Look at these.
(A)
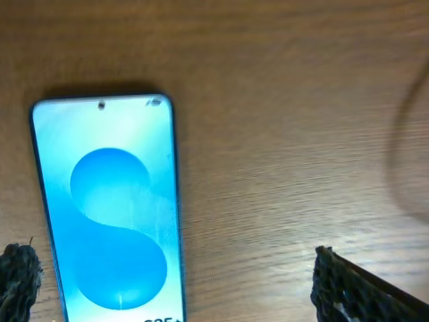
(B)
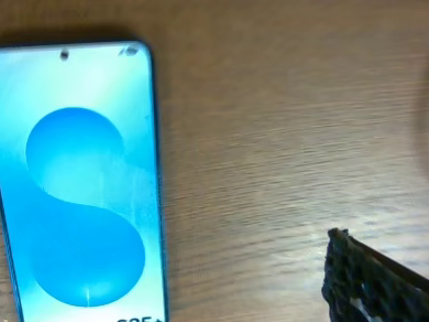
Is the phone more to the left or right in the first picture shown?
Left.
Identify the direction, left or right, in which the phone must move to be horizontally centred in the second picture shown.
Right.
